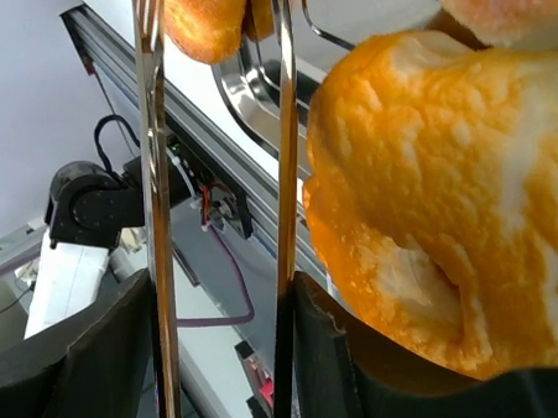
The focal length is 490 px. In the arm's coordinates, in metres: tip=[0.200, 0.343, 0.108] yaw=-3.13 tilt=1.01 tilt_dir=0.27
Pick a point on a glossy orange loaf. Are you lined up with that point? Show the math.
Glossy orange loaf: at (472, 188)
Going straight down, the gripper lands at: (341, 206)
Gap right in the image ≈ 0.028 m
Gap up in the image ≈ 0.047 m
Image right, in the arm's axes = (cos(yaw), sin(yaw)) = (cos(-3.13), sin(-3.13)) = (-1.000, -0.012)
Image up, in the arm's axes = (-sin(yaw), cos(yaw)) = (0.012, -1.000)
Move = gap right · image right + gap up · image up = 0.028 · (-1.000, -0.012) + 0.047 · (0.012, -1.000) = (-0.027, -0.047) m
New position = tip + move = (0.200, 0.343) + (-0.027, -0.047) = (0.173, 0.296) m
Length of the move = √((-0.027)² + (-0.047)²) = 0.054 m
Lined up (within 0.02 m)? 0.054 ≥ 0.02, so no
